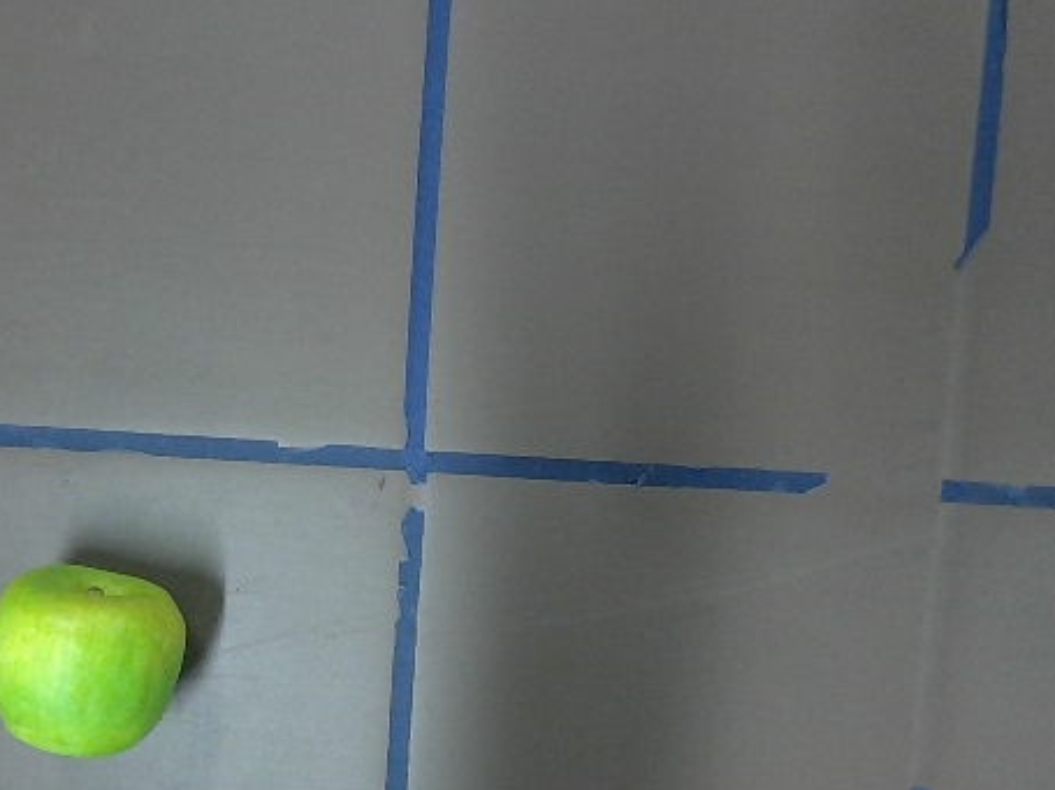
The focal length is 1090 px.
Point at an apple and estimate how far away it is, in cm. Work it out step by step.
Pixel: (84, 642)
Endpoints: (62, 754), (99, 570)
Size in the image = √((99 − 62)² + (754 − 570)²) = 188 px
Real size ≈ 7.7 cm
Distance = focal length × real size / size in the image = 1090 × 7.7 / 188 = 44.6 cm
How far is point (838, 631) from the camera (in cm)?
48.6
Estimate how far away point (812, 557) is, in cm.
48.3
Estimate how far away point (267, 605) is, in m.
0.493
